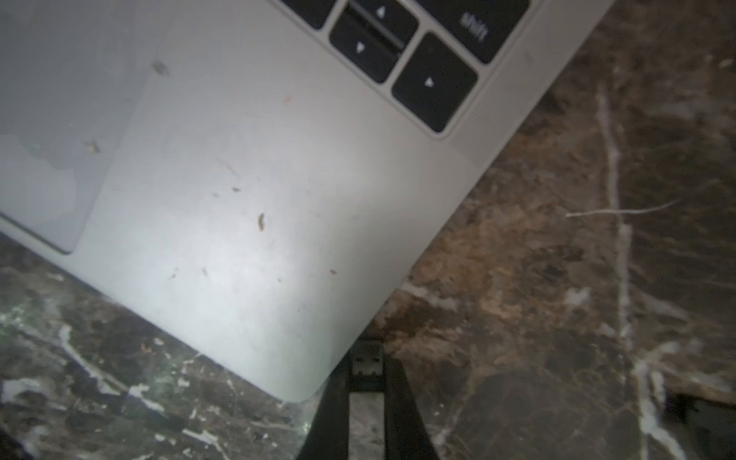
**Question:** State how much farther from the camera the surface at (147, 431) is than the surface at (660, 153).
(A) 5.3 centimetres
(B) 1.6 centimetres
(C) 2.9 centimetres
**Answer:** C

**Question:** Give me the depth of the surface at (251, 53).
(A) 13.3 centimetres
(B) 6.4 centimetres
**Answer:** B

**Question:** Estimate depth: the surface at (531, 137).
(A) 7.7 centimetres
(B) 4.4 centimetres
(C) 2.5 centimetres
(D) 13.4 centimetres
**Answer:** A

